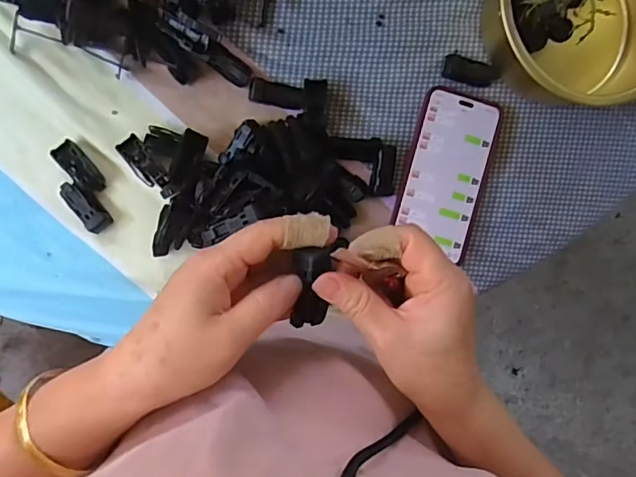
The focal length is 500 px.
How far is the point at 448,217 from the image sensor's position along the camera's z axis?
0.464 m

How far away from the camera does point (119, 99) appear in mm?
443

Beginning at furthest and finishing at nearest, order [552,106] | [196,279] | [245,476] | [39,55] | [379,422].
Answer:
[552,106] → [39,55] → [379,422] → [196,279] → [245,476]

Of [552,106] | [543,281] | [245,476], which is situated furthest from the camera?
[543,281]

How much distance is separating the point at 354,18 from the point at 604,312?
130.0 cm

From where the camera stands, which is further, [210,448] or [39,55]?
[39,55]

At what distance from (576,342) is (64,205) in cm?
134.5

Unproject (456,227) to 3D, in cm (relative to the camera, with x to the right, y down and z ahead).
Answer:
(13.1, -1.0, 46.5)

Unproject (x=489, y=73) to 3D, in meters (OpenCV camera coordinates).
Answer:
(0.161, -0.154, 0.465)

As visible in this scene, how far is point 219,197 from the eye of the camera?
0.415 m

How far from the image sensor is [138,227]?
0.452m

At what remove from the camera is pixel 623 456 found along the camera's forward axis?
141.8 centimetres

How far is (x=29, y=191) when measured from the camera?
44.1cm

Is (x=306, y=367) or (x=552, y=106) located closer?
(x=306, y=367)

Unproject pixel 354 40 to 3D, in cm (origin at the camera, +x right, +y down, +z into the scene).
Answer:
(3.4, -18.2, 46.0)

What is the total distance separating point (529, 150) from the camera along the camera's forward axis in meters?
0.495

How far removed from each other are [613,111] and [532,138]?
83 mm

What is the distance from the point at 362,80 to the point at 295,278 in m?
0.259

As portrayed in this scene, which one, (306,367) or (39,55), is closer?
(306,367)

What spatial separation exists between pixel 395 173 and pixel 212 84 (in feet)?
0.603

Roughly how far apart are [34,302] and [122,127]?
0.565ft

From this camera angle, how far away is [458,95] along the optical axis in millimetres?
466

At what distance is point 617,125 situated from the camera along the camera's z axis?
49.3 cm
